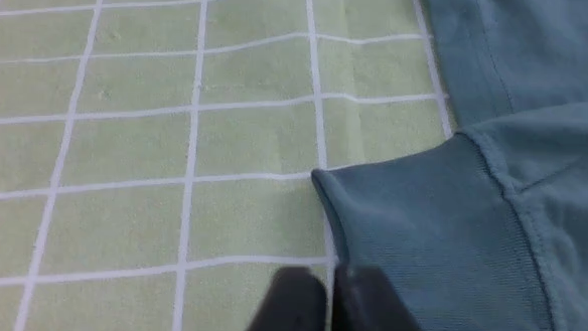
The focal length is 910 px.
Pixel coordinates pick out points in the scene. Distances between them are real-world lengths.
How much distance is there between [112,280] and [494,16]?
0.650 feet

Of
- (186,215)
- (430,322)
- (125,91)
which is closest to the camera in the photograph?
(430,322)

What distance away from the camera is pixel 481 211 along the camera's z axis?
0.987 feet

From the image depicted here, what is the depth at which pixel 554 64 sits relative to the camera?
0.359m

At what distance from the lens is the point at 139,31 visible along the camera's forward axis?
396 mm

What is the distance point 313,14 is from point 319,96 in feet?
0.187

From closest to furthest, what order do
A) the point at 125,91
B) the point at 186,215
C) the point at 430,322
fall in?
the point at 430,322 < the point at 186,215 < the point at 125,91

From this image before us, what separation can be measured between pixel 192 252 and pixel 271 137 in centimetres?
6.0

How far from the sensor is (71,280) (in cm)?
29.6

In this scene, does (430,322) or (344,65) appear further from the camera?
(344,65)

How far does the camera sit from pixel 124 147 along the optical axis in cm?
34.1

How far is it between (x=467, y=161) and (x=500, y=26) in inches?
3.46

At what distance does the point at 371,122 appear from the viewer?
34.3cm

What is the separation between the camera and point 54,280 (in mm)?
296

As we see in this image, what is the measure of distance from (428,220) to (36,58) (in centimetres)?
18.7

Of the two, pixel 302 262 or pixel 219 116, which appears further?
pixel 219 116

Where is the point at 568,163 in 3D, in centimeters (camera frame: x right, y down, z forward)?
(9.5, -0.1, 31.4)

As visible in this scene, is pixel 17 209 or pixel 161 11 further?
pixel 161 11

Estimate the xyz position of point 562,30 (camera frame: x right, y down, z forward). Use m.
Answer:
(0.112, -0.056, 0.375)

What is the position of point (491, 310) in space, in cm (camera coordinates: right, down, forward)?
(5.9, 4.3, 27.2)

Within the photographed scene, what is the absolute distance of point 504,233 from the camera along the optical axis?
294 mm

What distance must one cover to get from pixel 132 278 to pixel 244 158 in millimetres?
63

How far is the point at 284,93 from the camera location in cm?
35.6
